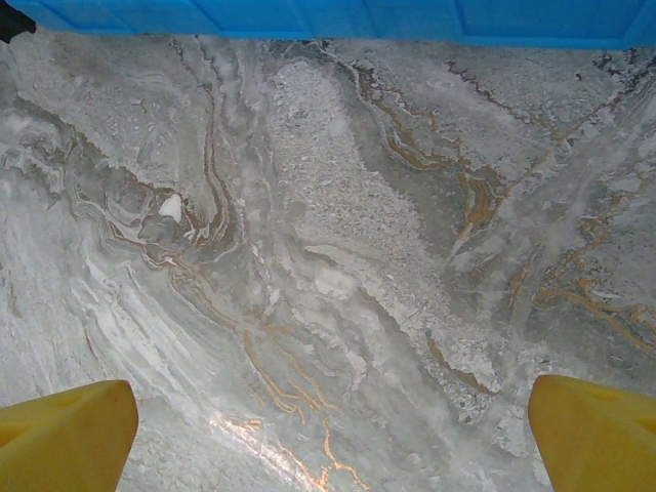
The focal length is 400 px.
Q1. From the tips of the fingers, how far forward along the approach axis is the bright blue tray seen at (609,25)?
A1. 10.7 centimeters

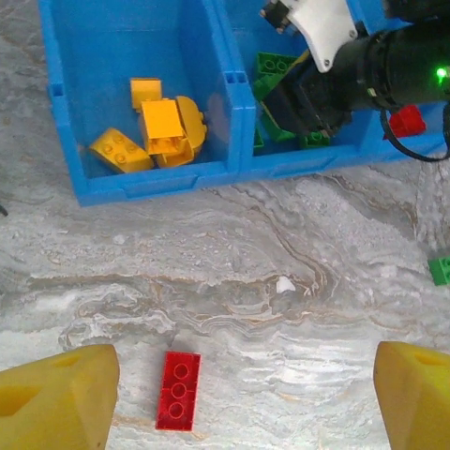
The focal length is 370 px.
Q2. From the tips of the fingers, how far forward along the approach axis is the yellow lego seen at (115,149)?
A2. 30.2 centimeters

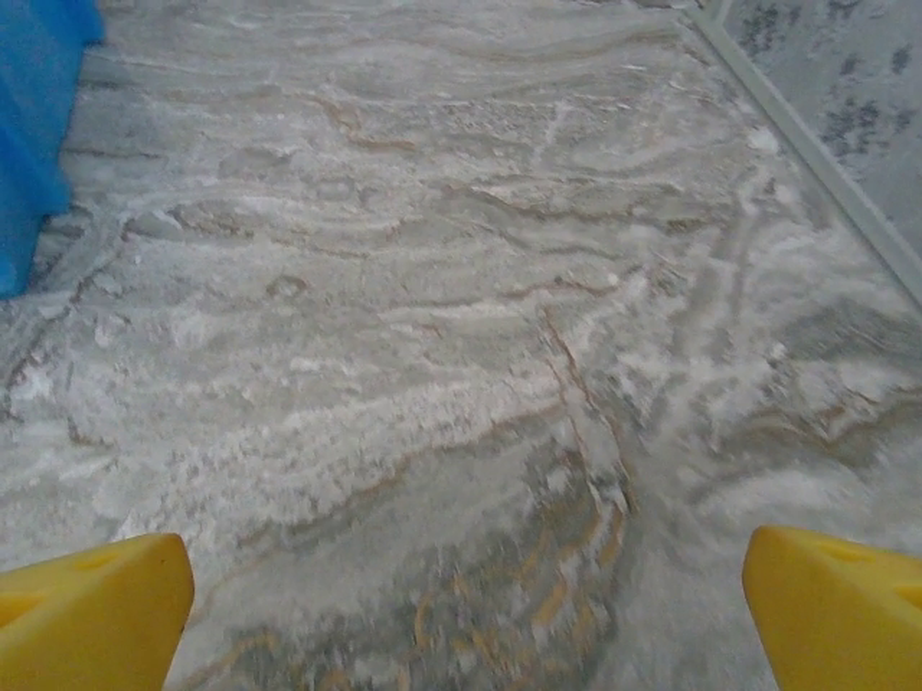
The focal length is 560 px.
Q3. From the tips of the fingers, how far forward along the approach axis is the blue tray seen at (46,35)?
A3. 22.7 centimeters

